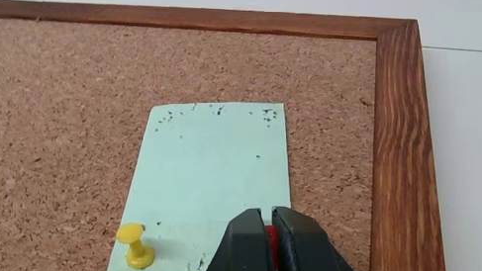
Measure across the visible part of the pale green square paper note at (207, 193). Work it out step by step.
Physical size ≈ 5.1 cm
Endpoints: (129, 193), (289, 193)
Size in the image = 289 - 129 = 160 px
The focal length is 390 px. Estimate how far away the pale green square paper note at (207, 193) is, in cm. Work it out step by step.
Distance = focal length * physical size / size in the image = 390 * 5.1 / 160 = 12.4 cm
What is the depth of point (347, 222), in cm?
11.2
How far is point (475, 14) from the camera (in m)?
0.217
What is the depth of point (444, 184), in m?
0.138
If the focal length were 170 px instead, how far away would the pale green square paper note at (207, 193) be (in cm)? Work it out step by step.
Distance = focal length * physical size / size in the image = 170 * 5.1 / 160 = 5.4 cm
